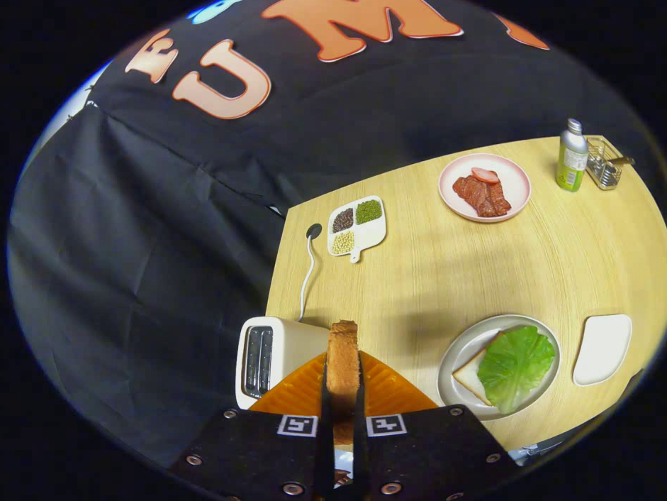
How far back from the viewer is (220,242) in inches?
35.74

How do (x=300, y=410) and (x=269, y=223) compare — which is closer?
(x=300, y=410)

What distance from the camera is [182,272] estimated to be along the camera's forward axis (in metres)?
0.749

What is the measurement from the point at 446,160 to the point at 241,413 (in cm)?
64.1

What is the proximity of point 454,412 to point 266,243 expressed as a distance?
1041 millimetres

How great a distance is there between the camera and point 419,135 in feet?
1.732

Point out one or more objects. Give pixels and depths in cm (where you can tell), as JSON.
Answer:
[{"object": "leafy greens", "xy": [515, 365], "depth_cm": 20.6}, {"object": "toaster", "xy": [271, 355], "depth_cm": 31.8}, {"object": "tabletop", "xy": [451, 273], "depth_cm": 37.9}, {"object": "white tray", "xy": [602, 348]}, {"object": "grey plate", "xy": [461, 350], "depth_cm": 29.0}]

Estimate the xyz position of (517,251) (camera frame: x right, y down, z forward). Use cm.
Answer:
(32.2, -0.2, 31.5)

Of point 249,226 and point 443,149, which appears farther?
point 249,226

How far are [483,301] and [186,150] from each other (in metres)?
1.091

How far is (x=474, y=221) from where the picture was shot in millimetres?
392

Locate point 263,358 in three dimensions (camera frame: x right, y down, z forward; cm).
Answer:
(-11.7, 20.0, 32.9)

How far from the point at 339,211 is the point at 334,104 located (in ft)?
1.116

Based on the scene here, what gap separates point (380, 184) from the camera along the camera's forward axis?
60.0cm

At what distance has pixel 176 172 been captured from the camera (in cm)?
74.3

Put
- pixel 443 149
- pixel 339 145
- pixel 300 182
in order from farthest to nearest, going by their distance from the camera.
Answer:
pixel 300 182, pixel 339 145, pixel 443 149

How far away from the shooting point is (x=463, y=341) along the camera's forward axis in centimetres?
29.2

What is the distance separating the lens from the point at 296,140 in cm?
66.2
